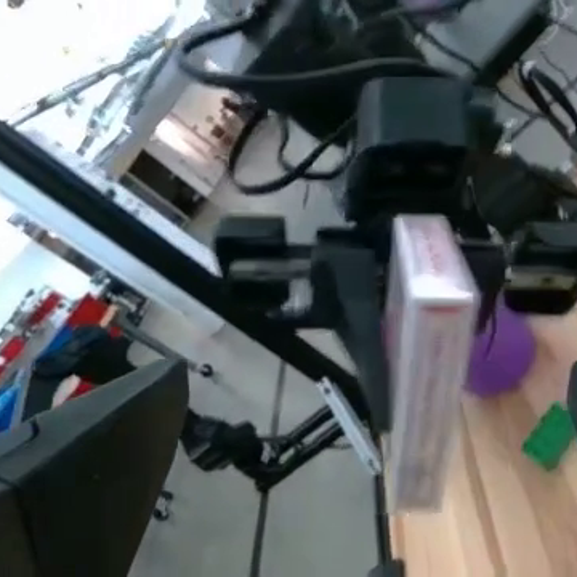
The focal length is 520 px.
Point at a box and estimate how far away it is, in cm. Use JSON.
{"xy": [433, 297], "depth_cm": 14.9}
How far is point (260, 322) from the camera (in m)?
0.72
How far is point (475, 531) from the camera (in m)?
0.55
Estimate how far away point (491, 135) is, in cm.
22.1
